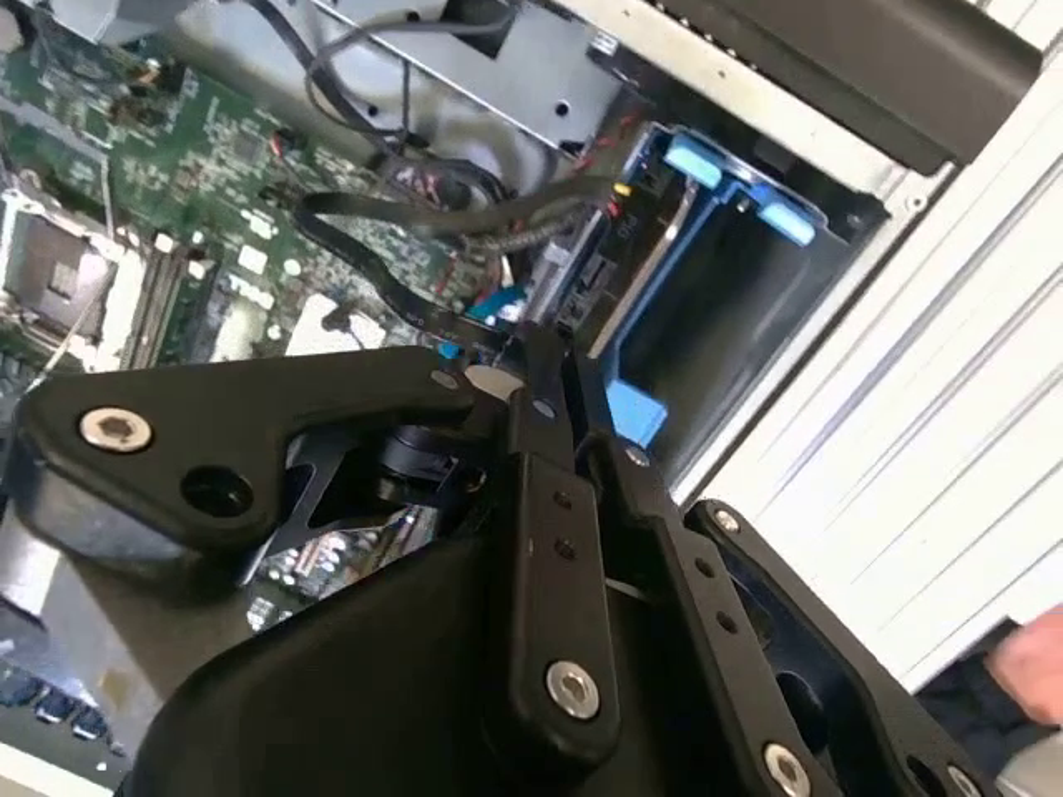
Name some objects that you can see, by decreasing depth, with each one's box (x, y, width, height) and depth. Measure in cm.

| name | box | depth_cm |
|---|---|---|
| green motherboard | [0, 23, 480, 344] | 34.4 |
| black cable | [244, 0, 160, 149] | 32.9 |
| black cable | [377, 153, 133, 51] | 32.1 |
| black cable | [304, 7, 213, 109] | 24.2 |

